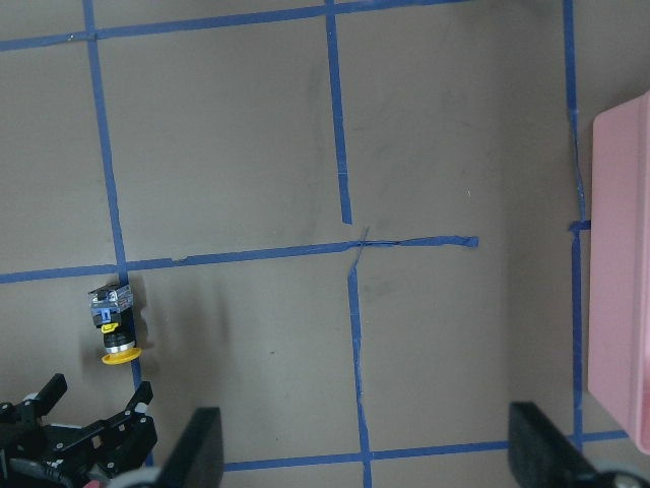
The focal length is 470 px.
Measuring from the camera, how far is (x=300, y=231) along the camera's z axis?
0.495m

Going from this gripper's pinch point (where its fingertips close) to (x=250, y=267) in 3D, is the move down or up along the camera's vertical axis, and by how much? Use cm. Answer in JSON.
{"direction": "up", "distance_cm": 3.4}

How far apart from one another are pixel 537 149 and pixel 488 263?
4.98 inches

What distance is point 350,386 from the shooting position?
1.684ft

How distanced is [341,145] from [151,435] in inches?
12.94

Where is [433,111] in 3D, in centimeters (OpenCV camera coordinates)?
(10.8, -13.6, 47.9)

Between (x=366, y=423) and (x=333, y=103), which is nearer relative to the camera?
(x=333, y=103)

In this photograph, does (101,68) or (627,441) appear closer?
(101,68)

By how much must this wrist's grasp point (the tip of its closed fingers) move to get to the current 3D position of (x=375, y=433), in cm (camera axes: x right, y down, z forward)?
(4.2, 14.9, 35.9)

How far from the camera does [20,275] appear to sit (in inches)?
19.92

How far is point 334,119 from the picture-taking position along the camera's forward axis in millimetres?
481

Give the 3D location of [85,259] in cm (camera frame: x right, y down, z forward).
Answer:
(-25.7, 1.5, 50.3)

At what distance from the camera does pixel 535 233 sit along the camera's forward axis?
491 millimetres

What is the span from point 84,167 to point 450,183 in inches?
14.96

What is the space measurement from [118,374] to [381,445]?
0.984 feet

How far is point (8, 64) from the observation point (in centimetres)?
47.9

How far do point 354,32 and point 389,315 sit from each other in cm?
29.2

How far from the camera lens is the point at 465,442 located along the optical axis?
51.9cm

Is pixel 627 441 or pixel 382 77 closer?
pixel 382 77

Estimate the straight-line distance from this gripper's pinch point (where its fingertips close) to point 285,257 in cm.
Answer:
34.5

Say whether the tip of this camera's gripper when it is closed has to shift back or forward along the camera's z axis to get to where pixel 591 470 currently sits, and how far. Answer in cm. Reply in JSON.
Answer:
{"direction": "back", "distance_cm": 4.8}

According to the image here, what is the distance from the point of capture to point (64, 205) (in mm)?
496

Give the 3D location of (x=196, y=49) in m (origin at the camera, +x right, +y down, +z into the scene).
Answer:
(-0.131, -0.198, 0.475)

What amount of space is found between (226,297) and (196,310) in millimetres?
36

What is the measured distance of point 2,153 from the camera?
490 millimetres
